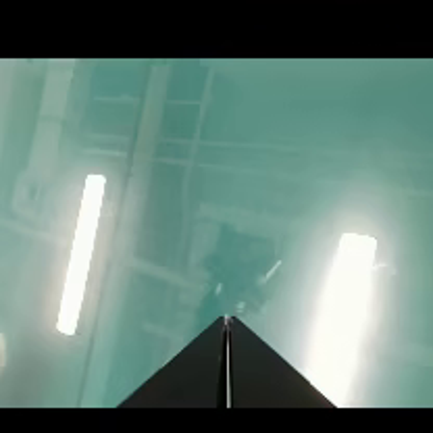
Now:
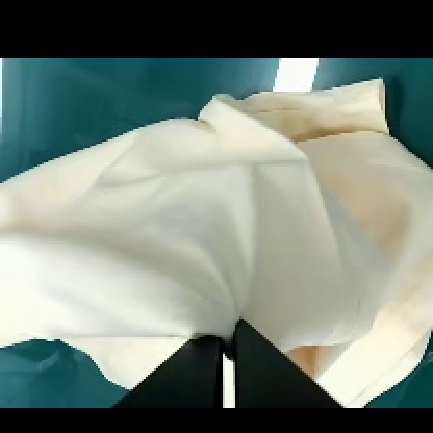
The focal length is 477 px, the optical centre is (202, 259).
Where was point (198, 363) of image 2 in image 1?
on the gripper
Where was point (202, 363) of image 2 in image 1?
on the gripper
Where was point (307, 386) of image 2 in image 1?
on the gripper
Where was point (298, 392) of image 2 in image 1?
on the gripper
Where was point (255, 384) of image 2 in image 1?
on the gripper
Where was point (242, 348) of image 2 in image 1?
on the gripper
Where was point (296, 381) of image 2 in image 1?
on the gripper
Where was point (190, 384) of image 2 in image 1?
on the gripper
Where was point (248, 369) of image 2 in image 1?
on the gripper
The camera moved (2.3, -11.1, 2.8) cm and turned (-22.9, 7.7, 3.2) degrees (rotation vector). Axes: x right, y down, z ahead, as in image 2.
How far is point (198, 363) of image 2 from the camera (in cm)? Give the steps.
In image 1: it moves with the camera, so can't triangulate
Depth by eye ≈ 12.8 cm
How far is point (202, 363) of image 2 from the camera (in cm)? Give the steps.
In image 1: it moves with the camera, so can't triangulate
Depth by eye ≈ 12.8 cm
